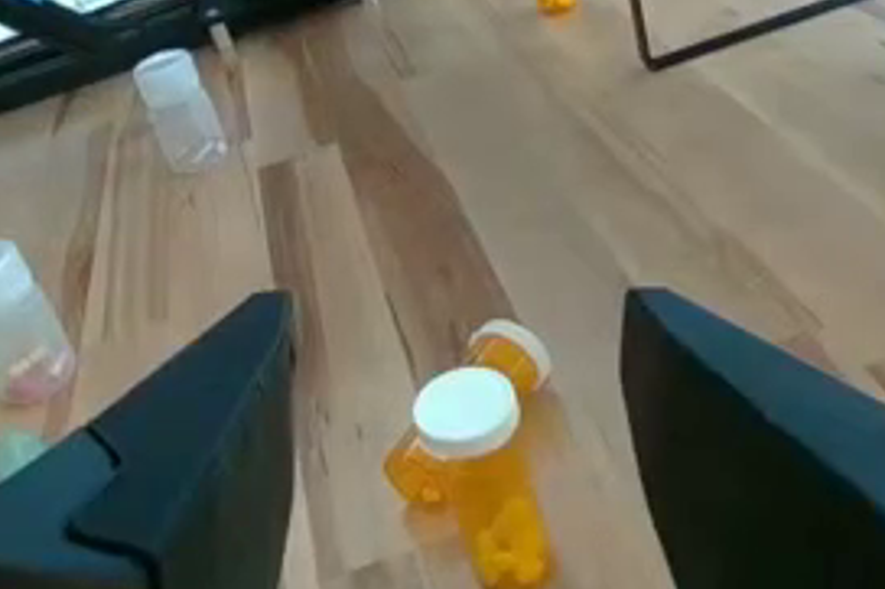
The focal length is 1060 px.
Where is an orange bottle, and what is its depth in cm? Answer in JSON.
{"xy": [466, 408], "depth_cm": 26.7}
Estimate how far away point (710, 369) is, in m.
0.085
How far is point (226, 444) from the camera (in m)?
0.073
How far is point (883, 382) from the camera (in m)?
0.314
